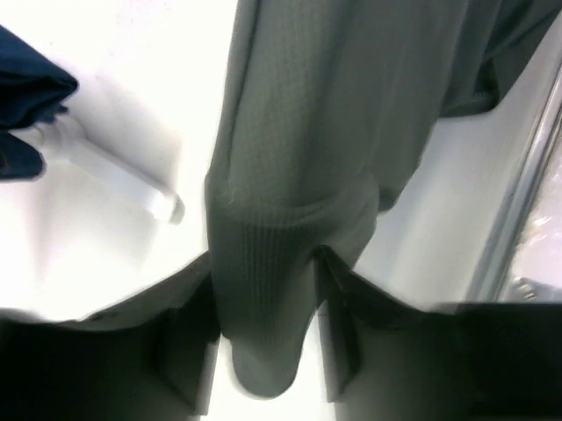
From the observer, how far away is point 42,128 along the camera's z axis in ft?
1.25

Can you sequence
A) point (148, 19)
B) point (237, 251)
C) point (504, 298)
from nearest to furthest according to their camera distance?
1. point (237, 251)
2. point (504, 298)
3. point (148, 19)

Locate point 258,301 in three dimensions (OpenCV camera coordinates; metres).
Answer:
(-0.009, 0.030, 0.119)

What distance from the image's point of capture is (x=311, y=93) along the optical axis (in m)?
0.10

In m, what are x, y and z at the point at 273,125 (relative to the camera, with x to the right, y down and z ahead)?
(-0.003, -0.026, 0.099)

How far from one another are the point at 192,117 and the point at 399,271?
0.882ft

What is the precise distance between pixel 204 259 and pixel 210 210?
0.02m

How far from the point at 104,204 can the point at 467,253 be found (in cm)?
41.1

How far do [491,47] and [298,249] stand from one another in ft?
0.89

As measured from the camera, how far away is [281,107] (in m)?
0.10

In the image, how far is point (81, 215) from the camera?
1.446ft

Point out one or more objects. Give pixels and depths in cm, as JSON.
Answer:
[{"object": "t-shirt", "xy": [333, 105], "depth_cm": 11.1}]

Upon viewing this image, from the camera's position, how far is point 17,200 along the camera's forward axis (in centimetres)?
47.3

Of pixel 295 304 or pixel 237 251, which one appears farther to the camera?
pixel 295 304

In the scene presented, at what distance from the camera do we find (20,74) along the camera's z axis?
8.23 inches

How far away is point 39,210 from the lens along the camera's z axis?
462 mm

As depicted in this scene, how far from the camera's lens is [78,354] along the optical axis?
0.05 metres

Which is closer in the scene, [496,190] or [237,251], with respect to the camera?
[237,251]
